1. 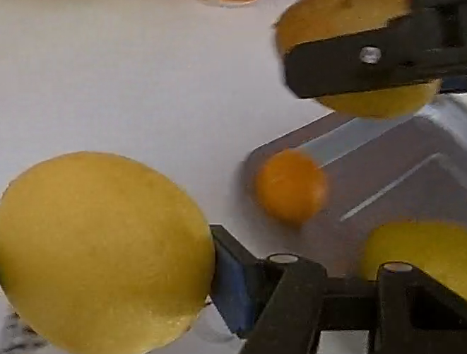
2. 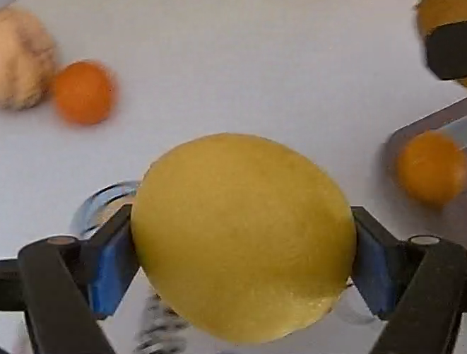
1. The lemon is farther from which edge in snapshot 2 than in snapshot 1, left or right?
left
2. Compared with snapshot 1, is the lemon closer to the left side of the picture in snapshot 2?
no
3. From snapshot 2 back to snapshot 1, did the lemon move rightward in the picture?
no
